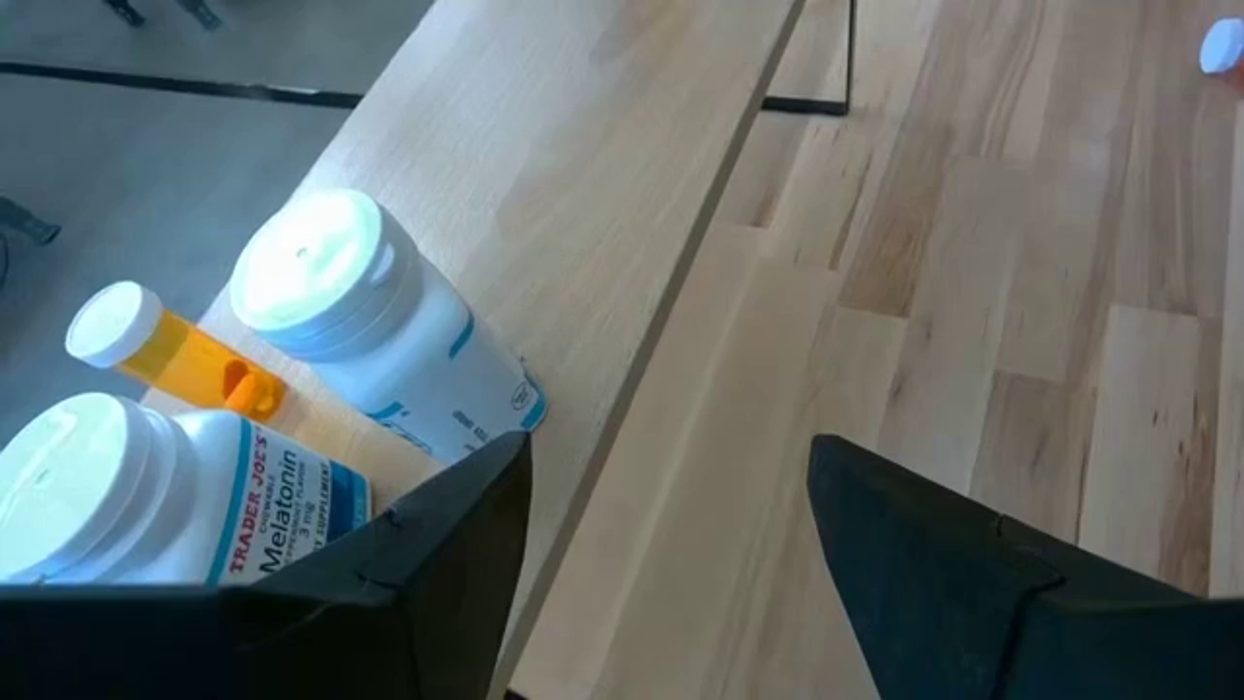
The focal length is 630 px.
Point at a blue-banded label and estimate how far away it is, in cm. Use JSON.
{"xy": [300, 498], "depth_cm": 16.6}
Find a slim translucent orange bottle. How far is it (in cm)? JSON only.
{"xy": [127, 337], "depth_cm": 18.2}
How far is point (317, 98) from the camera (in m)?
2.249
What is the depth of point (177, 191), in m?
2.203
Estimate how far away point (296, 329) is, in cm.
13.0
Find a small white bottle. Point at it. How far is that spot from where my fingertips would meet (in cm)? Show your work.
Where the fingertips would meet: pixel (684, 465), depth ~ 11.0 cm
Small white bottle: pixel (339, 292), depth ~ 13.0 cm
Forward = object depth - fingertip depth = 13.0 - 11.0 = 2.0 cm
Right of the fingertips ~ -7.0 cm
Down from the fingertips ~ -3.2 cm
Total distance = sqrt(forward**2 + right**2 + down**2) = sqrt(2.0**2 + (-7.0)**2 + (-3.2)**2) = 8.0 cm
